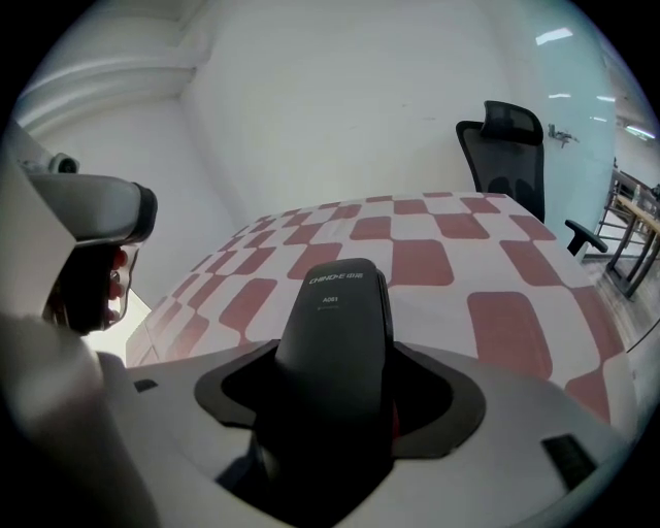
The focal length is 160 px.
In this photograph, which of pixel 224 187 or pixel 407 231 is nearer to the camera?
pixel 407 231

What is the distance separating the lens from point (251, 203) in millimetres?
1141

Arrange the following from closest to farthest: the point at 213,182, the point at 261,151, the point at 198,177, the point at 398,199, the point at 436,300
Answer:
1. the point at 436,300
2. the point at 398,199
3. the point at 261,151
4. the point at 198,177
5. the point at 213,182

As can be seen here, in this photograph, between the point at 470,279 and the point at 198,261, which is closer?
the point at 470,279

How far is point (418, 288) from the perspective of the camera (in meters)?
0.137

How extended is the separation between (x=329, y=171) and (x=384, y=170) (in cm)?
31.8

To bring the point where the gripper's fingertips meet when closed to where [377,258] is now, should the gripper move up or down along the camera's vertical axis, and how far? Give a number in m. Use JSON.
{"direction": "up", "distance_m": 0.059}

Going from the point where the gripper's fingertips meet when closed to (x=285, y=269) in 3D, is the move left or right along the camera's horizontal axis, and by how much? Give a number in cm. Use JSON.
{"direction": "left", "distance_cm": 6.3}

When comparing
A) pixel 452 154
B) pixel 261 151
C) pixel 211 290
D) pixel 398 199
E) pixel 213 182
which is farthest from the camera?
pixel 213 182

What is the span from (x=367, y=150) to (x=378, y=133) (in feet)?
0.349

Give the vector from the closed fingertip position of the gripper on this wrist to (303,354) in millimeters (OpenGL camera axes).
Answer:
(-11, -3, 20)

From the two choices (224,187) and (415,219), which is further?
(224,187)

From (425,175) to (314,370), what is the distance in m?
0.981

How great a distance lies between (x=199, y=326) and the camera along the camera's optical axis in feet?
0.565

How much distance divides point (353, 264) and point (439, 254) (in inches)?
4.63

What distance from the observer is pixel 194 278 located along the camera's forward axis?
308 millimetres

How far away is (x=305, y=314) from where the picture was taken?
10.5cm

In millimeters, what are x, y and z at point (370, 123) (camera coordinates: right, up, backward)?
(197, 723, -629)

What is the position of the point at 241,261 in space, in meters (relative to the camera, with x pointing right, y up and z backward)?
(-0.186, 0.004, -0.294)

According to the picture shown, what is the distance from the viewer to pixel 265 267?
245 millimetres

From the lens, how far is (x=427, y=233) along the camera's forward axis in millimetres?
200

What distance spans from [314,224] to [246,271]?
171mm

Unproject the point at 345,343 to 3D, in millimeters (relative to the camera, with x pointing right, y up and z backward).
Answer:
(8, -46, -84)

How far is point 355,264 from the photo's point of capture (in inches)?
4.76

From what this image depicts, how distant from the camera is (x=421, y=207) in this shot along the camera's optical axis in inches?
10.56

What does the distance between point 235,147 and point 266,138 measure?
0.282 m

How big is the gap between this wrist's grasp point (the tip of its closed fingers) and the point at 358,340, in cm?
3.3
